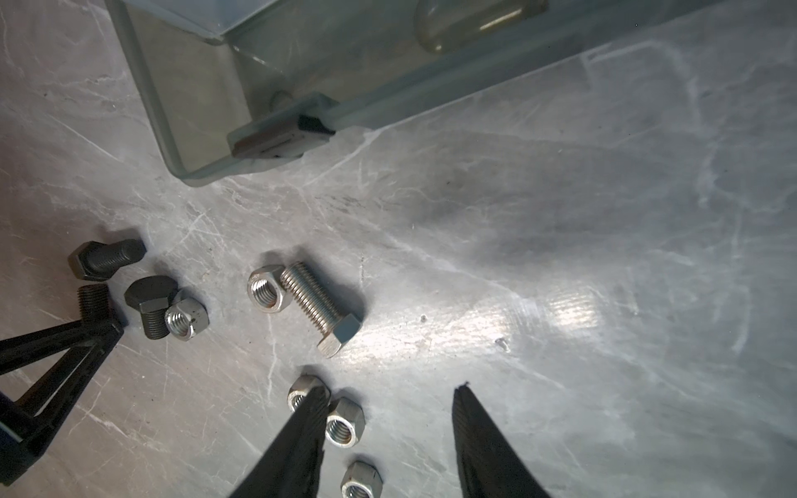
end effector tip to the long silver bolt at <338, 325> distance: 56 millimeters.
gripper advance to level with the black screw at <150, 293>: 85 millimeters.
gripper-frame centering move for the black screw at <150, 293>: Left: 158 millimeters, down: 21 millimeters.
